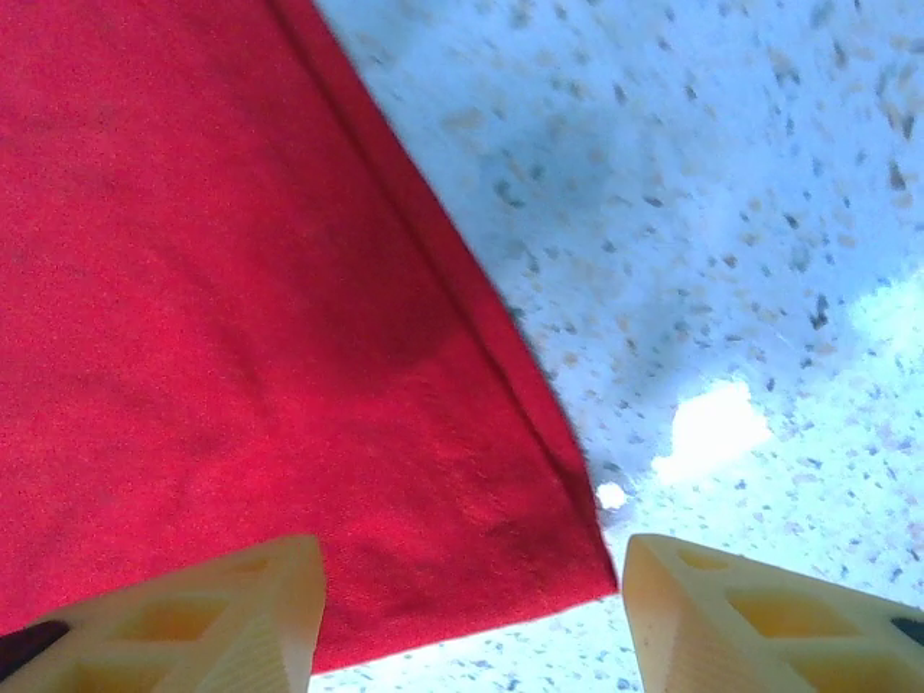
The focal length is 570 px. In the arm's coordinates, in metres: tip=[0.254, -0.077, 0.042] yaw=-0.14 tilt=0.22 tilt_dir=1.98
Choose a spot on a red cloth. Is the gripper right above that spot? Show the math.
Red cloth: pixel (257, 345)
Spot straight below the gripper: (488, 469)
Offset right in the image: about -0.051 m
Offset up in the image: about 0.027 m
Image right, in the arm's axes = (cos(yaw), sin(yaw)) = (cos(-0.14), sin(-0.14)) = (0.990, -0.140)
Image up, in the arm's axes = (-sin(yaw), cos(yaw)) = (0.140, 0.990)
Move = offset right * image right + offset up * image up = -0.051 * (0.990, -0.140) + 0.027 * (0.140, 0.990) = (-0.047, 0.034) m
New position = tip + move = (0.254, -0.077) + (-0.047, 0.034) = (0.207, -0.043) m
Distance to move = sqrt((-0.047)^2 + 0.034^2) = 0.058 m
Lined up (within 0.02 m)? 0.058 >= 0.02, so no
